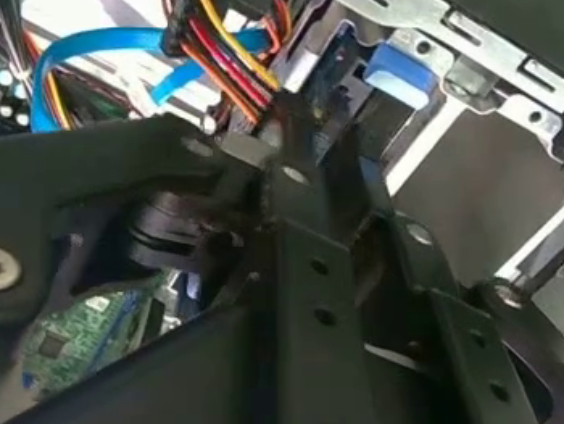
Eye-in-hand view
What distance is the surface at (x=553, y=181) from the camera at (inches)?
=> It's about 7.2 in away.
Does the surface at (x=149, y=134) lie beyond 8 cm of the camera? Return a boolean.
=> True
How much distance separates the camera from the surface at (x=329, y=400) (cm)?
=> The surface at (x=329, y=400) sits about 7.3 cm away.
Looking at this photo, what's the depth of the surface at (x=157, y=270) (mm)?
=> The camera is 111 mm from the surface at (x=157, y=270).
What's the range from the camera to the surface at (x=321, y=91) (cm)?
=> Estimated at 17.2 cm.
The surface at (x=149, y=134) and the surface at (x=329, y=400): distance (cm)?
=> Looks like 5.9 cm.
